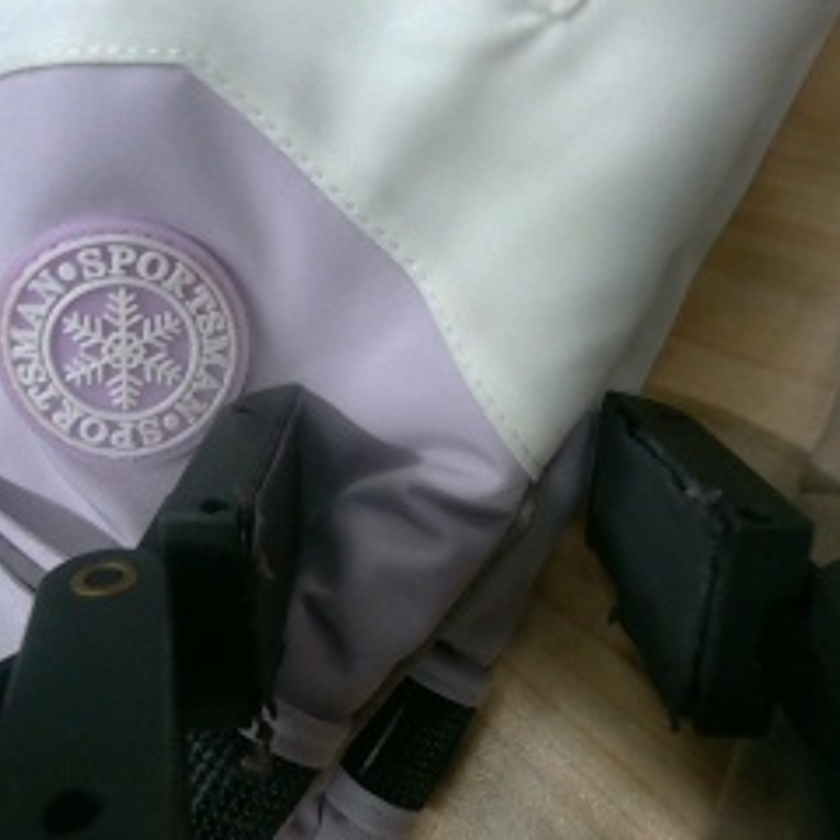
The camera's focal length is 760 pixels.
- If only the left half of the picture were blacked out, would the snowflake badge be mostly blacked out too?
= yes
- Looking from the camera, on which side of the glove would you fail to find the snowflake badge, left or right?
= right
